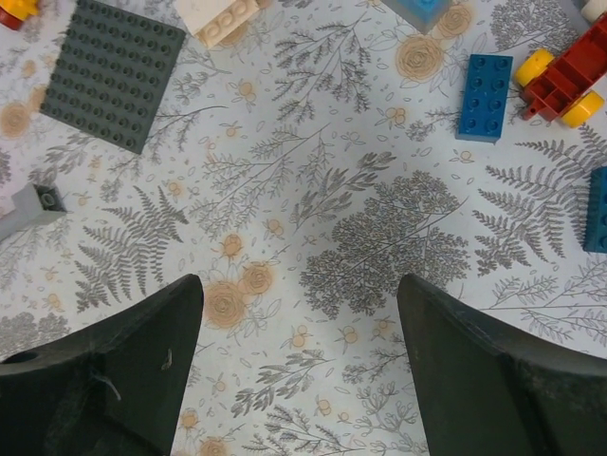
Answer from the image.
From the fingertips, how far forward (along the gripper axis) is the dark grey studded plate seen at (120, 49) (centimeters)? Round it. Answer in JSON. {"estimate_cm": 32}
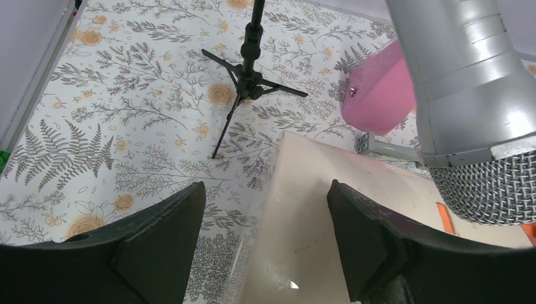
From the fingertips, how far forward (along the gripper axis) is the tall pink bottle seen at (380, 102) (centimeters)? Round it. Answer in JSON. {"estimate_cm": 24}
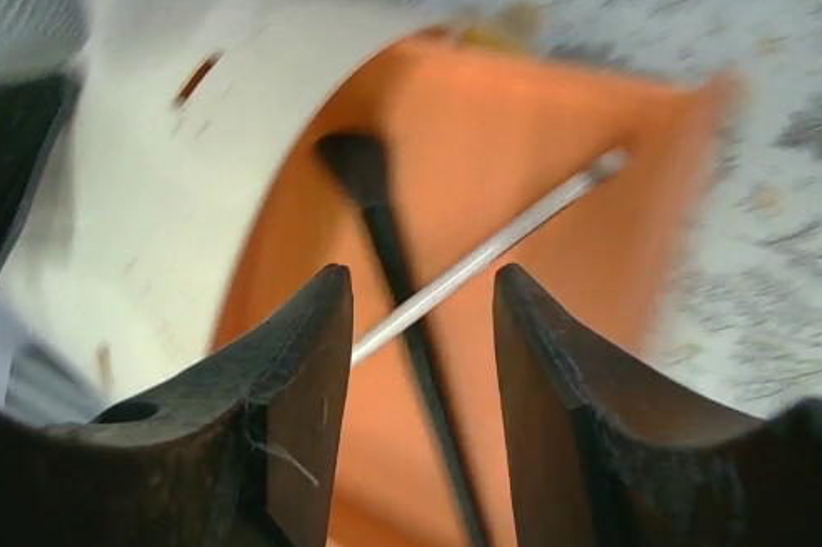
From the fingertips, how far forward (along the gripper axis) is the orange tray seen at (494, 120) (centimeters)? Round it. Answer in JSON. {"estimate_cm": 11}
